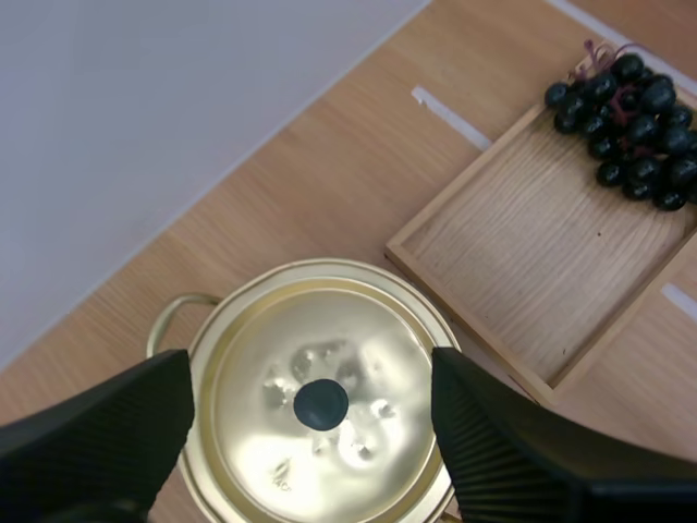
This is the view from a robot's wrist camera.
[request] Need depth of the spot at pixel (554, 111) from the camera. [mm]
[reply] 353mm
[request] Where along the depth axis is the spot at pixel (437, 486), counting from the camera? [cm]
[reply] 22.4cm
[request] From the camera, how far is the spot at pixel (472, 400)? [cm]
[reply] 8.6cm
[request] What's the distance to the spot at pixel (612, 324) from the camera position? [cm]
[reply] 29.1cm
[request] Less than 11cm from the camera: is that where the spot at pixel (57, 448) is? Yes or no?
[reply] yes
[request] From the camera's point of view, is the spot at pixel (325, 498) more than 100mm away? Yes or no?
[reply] yes
